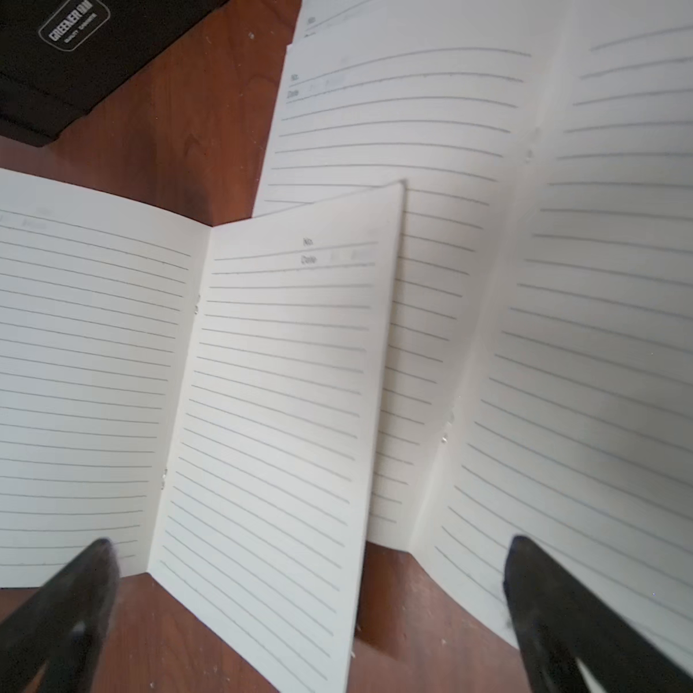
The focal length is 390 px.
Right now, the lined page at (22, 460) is 187 mm from the gripper tips.
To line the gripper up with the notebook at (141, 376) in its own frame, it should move 102 mm left and 31 mm down.
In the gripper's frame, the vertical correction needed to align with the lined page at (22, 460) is 55 mm down.
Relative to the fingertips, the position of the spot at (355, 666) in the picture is lower.
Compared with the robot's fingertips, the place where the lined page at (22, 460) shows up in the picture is higher.
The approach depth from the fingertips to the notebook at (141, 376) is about 131 mm.
